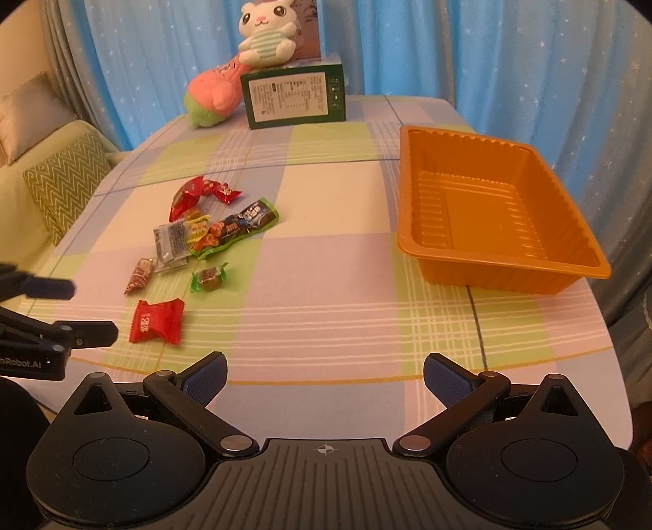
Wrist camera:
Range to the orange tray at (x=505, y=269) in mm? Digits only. 231
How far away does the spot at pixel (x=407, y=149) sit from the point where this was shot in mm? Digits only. 340
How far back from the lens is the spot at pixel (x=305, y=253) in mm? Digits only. 325
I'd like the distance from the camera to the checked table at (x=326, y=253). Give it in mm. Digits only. 324
